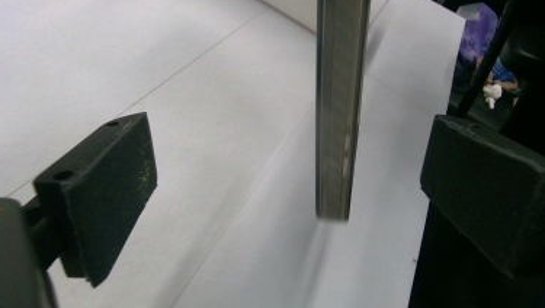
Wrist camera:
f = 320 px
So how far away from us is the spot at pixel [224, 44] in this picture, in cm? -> approx. 26 cm
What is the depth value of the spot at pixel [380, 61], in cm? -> approx. 32 cm
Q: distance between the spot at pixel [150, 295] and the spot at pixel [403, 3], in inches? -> approx. 18 in
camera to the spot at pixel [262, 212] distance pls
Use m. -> approx. 0.18 m
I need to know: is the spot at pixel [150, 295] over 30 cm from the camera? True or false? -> false
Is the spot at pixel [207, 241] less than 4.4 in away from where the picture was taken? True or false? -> false
